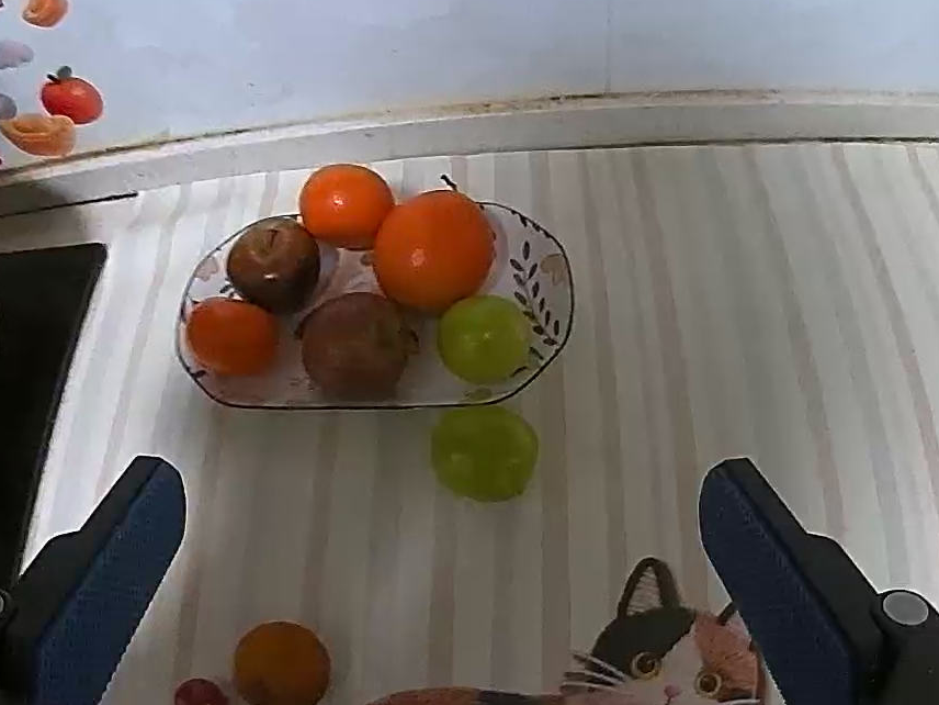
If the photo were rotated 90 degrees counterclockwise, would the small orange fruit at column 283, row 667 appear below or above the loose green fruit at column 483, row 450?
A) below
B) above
A
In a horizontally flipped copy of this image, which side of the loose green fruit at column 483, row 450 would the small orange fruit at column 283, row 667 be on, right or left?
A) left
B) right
B
